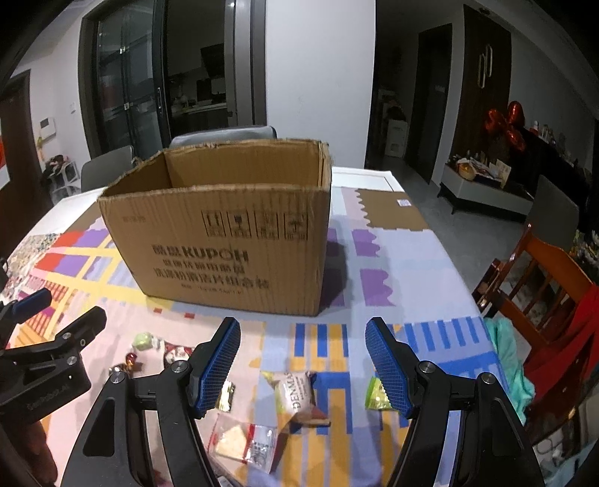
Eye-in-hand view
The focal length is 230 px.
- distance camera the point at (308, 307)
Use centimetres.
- The camera is 23.3 cm from the point at (308, 307).
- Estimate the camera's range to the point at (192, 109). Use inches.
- 101.8 in.
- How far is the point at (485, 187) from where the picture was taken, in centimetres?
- The depth is 161.4 cm.
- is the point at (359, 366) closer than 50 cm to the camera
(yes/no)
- yes
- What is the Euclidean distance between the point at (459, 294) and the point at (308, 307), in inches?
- ~8.5 in
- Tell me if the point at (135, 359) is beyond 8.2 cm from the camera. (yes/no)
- yes
